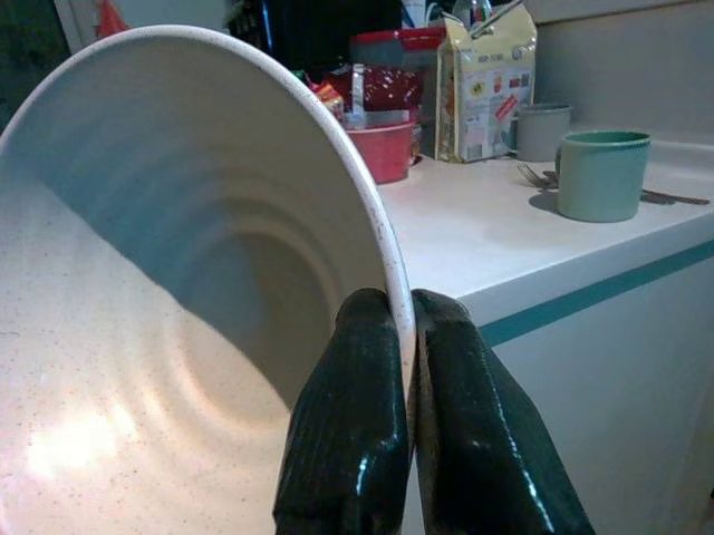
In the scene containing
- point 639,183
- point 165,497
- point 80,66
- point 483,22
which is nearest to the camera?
point 80,66

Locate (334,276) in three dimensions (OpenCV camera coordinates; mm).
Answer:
(-8, 3, 128)

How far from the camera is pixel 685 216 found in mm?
471

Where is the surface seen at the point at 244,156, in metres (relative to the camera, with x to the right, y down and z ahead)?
(-0.034, -0.032, 0.132)

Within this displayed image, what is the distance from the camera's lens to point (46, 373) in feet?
0.503

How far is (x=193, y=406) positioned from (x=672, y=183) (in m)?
0.639

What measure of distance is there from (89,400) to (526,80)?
2.588 feet

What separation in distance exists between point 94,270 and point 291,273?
75 mm

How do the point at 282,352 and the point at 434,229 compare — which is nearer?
the point at 282,352

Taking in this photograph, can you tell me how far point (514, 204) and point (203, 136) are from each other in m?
0.483

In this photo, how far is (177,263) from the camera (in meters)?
0.161

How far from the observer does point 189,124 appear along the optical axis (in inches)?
5.15

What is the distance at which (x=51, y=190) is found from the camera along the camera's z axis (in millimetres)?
147

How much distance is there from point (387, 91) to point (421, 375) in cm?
74.9

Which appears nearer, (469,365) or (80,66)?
(469,365)

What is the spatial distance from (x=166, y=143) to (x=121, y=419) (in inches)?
3.73

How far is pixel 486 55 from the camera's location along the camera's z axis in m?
0.711

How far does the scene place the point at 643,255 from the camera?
17.57 inches

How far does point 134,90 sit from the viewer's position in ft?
0.400

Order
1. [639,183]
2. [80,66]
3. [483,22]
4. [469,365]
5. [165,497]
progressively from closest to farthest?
[469,365] < [80,66] < [165,497] < [639,183] < [483,22]

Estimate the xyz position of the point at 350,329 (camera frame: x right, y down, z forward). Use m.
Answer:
(-0.002, 0.010, 0.073)

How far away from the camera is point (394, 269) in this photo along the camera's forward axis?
0.263ft
